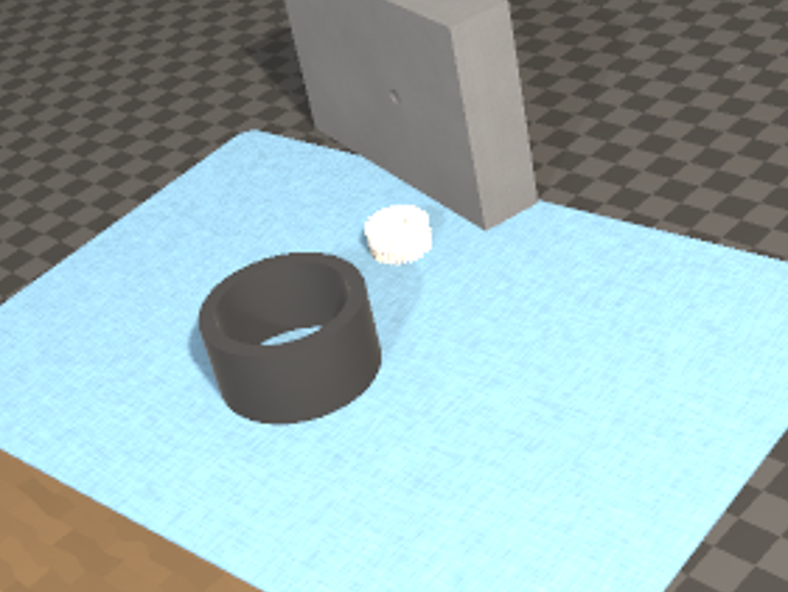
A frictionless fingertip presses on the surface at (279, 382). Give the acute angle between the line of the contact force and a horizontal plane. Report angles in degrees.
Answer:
0
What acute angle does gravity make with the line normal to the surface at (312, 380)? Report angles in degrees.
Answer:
90
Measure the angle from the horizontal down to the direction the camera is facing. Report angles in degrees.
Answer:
35
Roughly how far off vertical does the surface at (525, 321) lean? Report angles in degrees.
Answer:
90
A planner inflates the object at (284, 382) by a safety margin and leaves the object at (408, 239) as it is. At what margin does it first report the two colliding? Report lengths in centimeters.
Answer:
6
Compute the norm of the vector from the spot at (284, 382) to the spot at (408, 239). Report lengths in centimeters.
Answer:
15
